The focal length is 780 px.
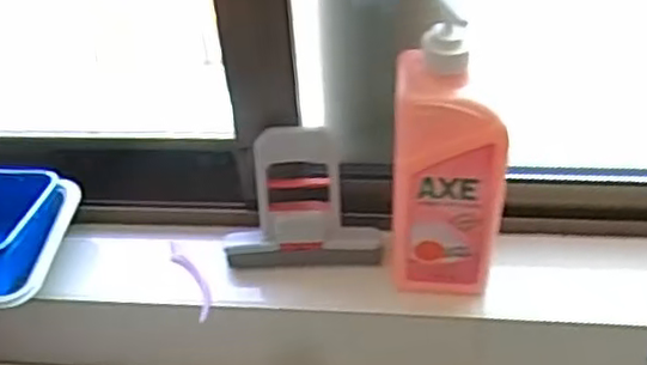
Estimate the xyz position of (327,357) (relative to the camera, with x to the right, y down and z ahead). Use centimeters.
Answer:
(0.4, 19.6, 88.6)

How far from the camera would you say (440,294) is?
2.263ft

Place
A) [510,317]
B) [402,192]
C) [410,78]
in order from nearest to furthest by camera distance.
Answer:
[410,78], [402,192], [510,317]

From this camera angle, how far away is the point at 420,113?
0.56 metres

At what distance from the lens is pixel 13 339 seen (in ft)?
2.52

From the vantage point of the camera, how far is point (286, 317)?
884mm

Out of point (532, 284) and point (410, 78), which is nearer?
point (410, 78)

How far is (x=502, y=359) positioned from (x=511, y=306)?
64mm

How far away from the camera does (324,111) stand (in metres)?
0.70

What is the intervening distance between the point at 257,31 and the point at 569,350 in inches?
19.02

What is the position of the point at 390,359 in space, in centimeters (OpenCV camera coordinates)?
(7.5, 19.9, 88.7)

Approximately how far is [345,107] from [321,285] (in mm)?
165

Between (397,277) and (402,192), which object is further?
(397,277)

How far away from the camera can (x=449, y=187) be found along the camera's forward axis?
602 millimetres

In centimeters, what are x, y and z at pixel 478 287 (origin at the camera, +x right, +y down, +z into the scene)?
(13.3, 9.0, 68.0)

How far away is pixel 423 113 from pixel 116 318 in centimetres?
44.3

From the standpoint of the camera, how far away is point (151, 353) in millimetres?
843

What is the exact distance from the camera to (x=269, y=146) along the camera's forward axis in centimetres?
68.2

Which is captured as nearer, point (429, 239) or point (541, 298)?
point (429, 239)

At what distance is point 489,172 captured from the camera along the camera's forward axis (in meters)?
0.59

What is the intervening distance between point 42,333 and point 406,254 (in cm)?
38.6

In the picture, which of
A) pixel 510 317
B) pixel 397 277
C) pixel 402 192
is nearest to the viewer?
pixel 402 192

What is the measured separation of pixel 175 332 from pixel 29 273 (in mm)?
218
